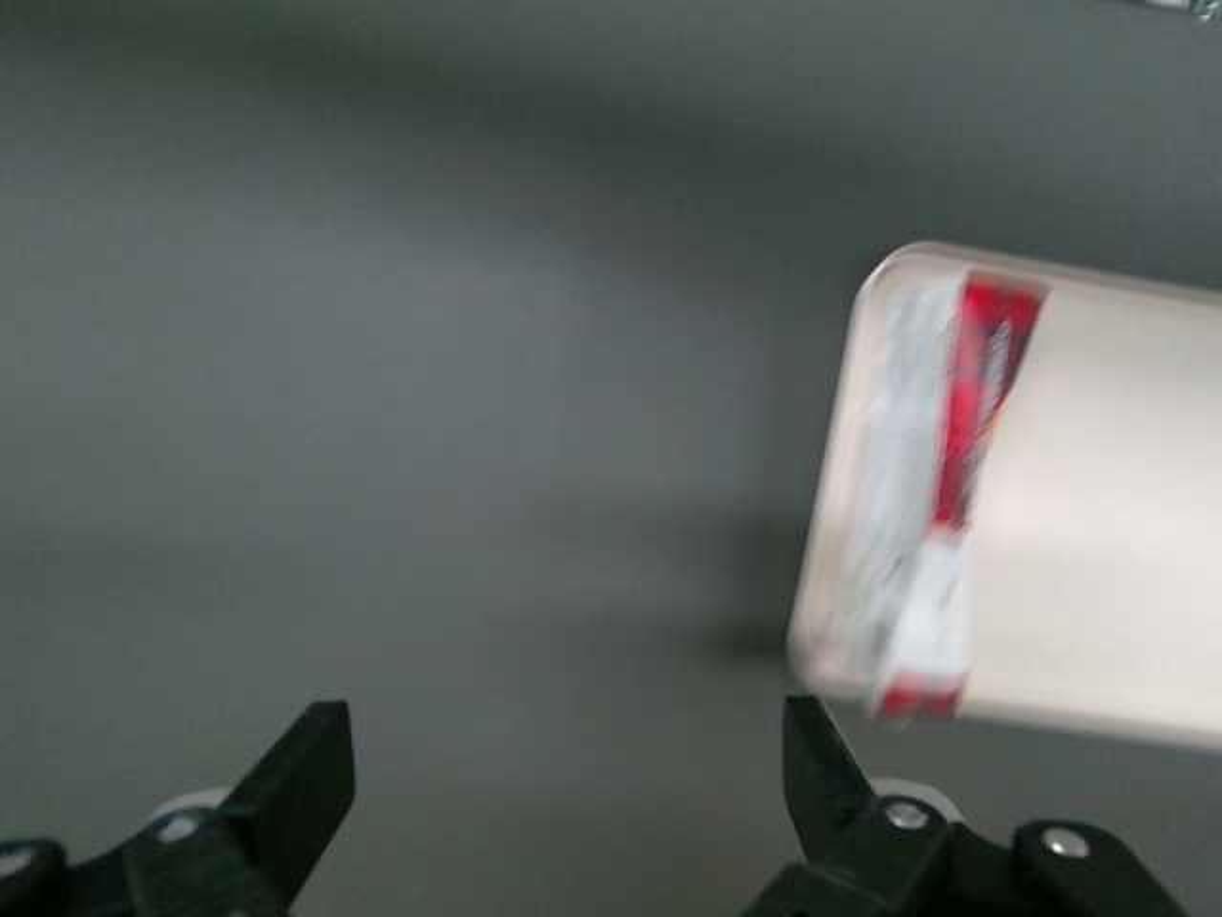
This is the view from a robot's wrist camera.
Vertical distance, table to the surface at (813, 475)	0.0 cm.
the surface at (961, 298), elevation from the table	8.4 cm.
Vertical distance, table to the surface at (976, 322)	8.7 cm.
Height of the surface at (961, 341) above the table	8.6 cm.
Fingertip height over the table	27.6 cm.
